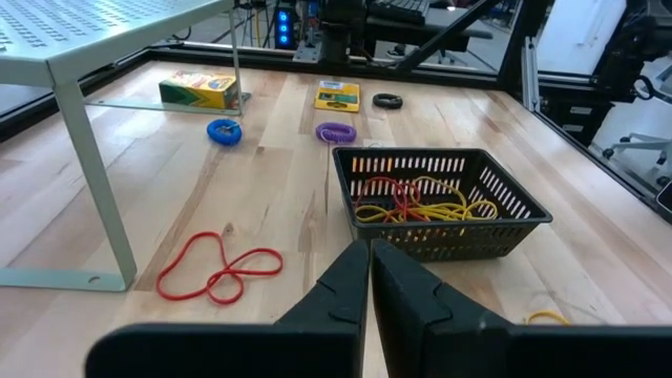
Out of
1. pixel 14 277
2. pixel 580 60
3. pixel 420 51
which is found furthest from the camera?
pixel 580 60

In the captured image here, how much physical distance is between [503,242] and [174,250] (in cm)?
26.2

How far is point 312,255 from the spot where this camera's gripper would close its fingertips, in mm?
175

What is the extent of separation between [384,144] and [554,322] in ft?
0.941

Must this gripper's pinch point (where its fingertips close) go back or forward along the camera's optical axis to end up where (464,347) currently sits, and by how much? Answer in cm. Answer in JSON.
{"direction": "back", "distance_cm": 6.2}

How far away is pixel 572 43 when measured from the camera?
345.8 cm

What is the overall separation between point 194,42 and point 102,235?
619 millimetres

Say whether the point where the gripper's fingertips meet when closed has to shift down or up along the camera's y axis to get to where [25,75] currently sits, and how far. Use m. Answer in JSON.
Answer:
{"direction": "up", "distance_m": 0.071}

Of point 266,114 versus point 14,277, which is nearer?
point 14,277

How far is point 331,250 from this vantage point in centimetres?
28.5

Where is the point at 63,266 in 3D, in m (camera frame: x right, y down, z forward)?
(-0.202, 0.054, 0.246)

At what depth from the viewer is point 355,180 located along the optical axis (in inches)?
13.04

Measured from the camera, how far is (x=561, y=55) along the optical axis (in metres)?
3.577

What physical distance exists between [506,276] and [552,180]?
21.0cm

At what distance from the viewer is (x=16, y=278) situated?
0.765 ft

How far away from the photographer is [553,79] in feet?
2.464

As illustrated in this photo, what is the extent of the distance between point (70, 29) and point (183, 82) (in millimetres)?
332

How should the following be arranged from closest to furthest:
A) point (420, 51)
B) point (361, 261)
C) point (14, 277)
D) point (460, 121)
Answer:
point (361, 261) < point (14, 277) < point (460, 121) < point (420, 51)

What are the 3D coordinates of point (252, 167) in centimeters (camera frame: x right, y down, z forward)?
(-9.7, -2.8, 38.2)

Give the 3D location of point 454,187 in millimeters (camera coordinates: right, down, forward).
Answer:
(120, -5, 354)

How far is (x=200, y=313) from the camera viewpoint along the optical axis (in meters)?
0.225

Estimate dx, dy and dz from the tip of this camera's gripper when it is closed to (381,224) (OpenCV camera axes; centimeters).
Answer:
(1.9, 0.3, 12.5)

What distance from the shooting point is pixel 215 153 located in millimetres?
399

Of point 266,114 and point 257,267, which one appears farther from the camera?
point 266,114

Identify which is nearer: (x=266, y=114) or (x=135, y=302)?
(x=135, y=302)

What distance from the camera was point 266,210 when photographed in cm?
32.1

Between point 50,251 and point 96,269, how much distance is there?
43 mm
